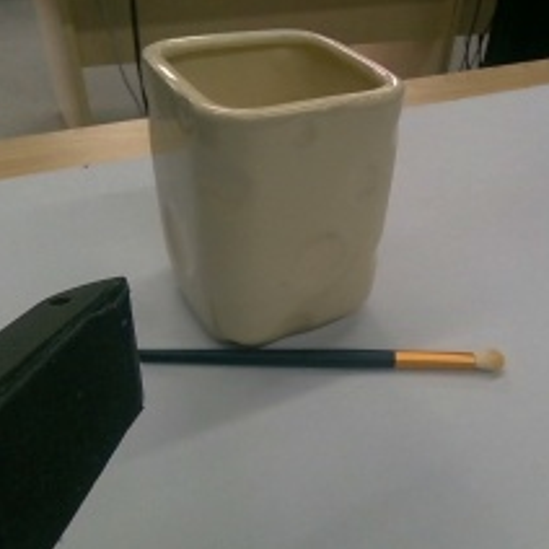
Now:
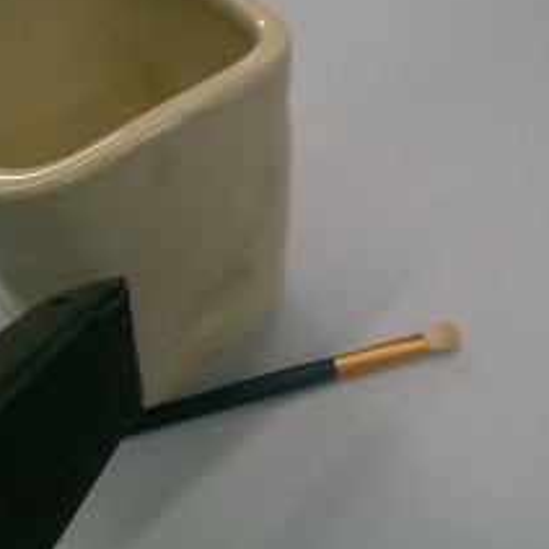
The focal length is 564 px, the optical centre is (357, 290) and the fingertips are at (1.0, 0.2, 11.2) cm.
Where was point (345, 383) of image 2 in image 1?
[401, 374]
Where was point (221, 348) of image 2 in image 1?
[311, 320]
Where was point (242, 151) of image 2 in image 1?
[359, 145]
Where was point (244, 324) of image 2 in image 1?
[334, 307]
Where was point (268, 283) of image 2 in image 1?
[357, 276]
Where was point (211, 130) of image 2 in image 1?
[343, 122]
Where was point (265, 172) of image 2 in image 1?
[370, 167]
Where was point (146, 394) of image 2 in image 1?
[248, 327]
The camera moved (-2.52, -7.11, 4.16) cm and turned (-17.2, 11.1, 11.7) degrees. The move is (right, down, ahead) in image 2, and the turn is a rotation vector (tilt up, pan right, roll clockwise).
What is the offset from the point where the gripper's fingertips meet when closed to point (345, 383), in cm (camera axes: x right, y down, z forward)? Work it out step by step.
Match in image 1: (401, 374)
Lens distortion: small
With the camera's turn undone = (401, 374) rotated by (17.2, -11.1, -11.7) degrees = (290, 205)
Shift in y = 205 - 383 = -178 px
Pixels from centre = 205 - 290 = -85 px
Depth = (focal length · move down - pixels from centre · move ahead) / shift = (564 · (-7.11) - (-85) · 4.16) / (-178) = (-4010.04 - (-353.6)) / (-178) = -3656.44 / (-178) = 20.5 cm
Right of the camera = (x - centre x) · depth / focal length = (345 - 357) · 20.5 / 564 = -0.4 cm
Down from the camera = (y - centre y) · depth / focal length = (383 - 290) · 20.5 / 564 = 3.4 cm
From the fingertips = (right, down, depth) - fingertips = (-0.4, 3.4, 20.5) - (1.0, 0.2, 11.2) = (-1.4, 3.2, 9.3) cm
If I closed now, would that point be between the fingertips? no
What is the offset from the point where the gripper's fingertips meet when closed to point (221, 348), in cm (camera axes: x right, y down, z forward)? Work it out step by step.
Match in image 1: (311, 320)
Lens distortion: small
With the camera's turn undone = (311, 320) rotated by (17.2, -11.1, -11.7) degrees = (184, 168)
Shift in y = 168 - 348 = -180 px
Pixels from centre = 168 - 290 = -122 px
Depth = (focal length · move down - pixels from centre · move ahead) / shift = (564 · (-7.11) - (-122) · 4.16) / (-180) = (-4010.04 - (-507.52)) / (-180) = -3502.52 / (-180) = 19.5 cm
Right of the camera = (x - centre x) · depth / focal length = (221 - 357) · 19.5 / 564 = -4.7 cm
Down from the camera = (y - centre y) · depth / focal length = (348 - 290) · 19.5 / 564 = 2.0 cm
From the fingertips = (right, down, depth) - fingertips = (-4.7, 2.0, 19.5) - (1.0, 0.2, 11.2) = (-5.7, 1.8, 8.3) cm
If I closed now, would that point be between the fingertips? no
